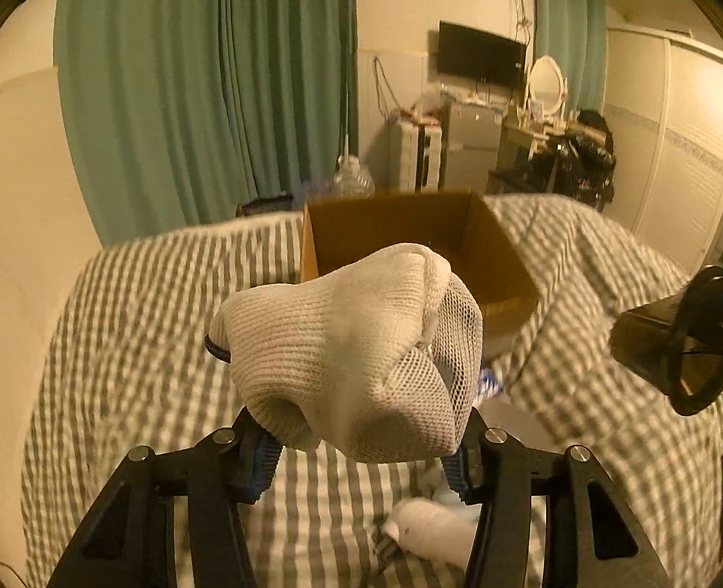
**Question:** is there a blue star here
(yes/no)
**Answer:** No

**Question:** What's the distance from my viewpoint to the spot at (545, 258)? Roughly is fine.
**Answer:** 0.39 meters

